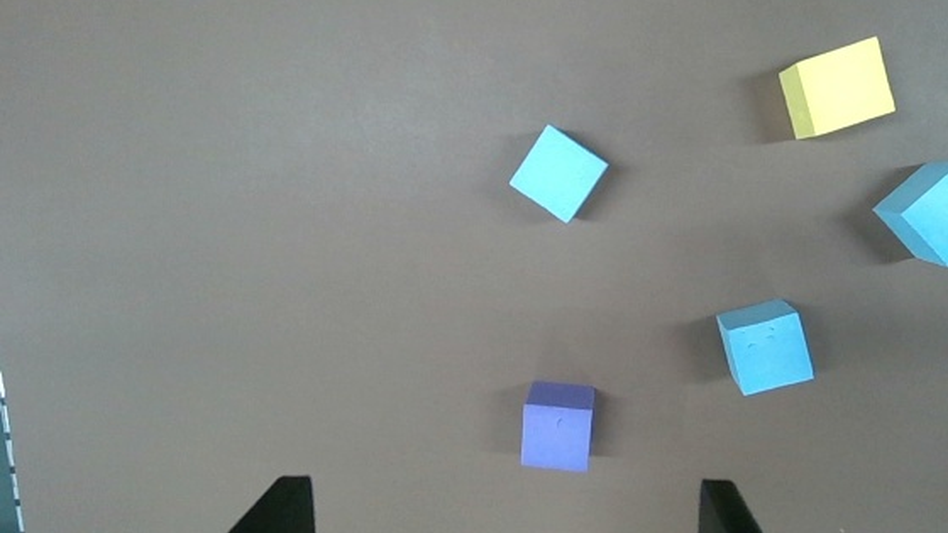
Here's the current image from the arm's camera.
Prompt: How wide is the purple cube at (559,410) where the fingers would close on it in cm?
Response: Approximately 5.9 centimeters.

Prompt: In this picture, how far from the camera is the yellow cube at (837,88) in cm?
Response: Approximately 51.1 centimeters.

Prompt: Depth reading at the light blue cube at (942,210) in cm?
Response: Approximately 51.7 centimeters.

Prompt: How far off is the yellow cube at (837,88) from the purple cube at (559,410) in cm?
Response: Approximately 34.9 centimeters.

